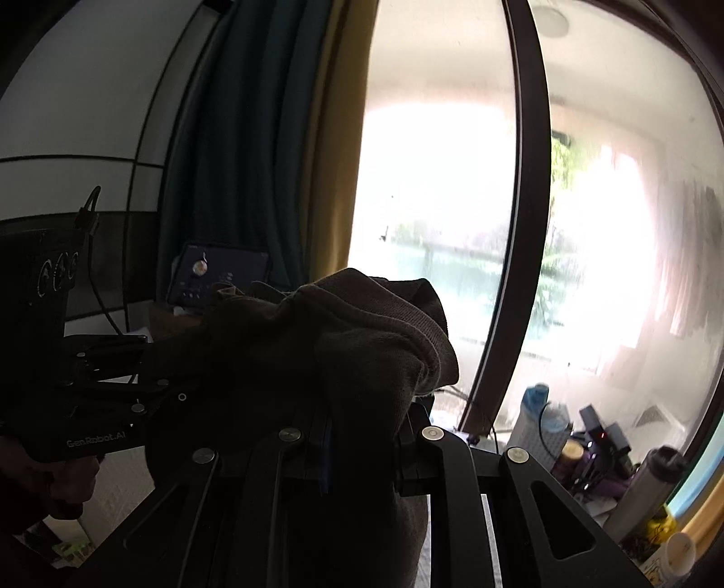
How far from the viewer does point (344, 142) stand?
1.416 ft

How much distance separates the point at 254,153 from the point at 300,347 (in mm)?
568

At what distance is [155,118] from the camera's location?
0.43 meters

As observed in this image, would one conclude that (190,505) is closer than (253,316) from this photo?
Yes

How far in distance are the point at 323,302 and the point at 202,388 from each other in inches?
3.64

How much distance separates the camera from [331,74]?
395 millimetres

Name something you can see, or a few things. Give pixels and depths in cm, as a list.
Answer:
- ribbed hem (425, 343): 9.8 cm

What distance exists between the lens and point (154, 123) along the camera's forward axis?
16.96 inches

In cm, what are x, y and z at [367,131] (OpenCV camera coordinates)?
(2.0, -40.8, 55.2)

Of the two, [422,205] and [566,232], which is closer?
[566,232]

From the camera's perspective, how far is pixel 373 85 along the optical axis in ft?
1.71

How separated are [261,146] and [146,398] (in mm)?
536

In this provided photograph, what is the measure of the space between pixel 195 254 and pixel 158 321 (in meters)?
0.19

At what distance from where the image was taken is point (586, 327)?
433mm

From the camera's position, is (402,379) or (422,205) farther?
(422,205)

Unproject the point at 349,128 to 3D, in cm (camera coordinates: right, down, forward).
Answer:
(-1.8, -31.7, 41.9)

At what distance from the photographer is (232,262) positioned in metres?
0.59

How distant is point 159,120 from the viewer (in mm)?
439
